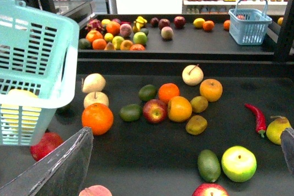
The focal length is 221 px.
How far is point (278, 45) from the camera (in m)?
1.025
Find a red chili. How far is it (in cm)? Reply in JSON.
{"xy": [260, 119], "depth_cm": 73.9}
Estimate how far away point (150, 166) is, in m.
0.607
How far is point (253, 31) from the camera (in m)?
1.412
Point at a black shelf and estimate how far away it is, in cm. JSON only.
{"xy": [156, 173], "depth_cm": 58.9}
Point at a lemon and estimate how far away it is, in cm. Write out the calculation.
Pixel: (277, 129)
Edges: (270, 140), (284, 116)
Size in the image = sqrt((284 - 270)^2 + (140 - 116)^2) = 28 px
True size: about 8.6 cm
Distance = focal length * true size / size in the image = 221 * 8.6 / 28 = 67.9 cm
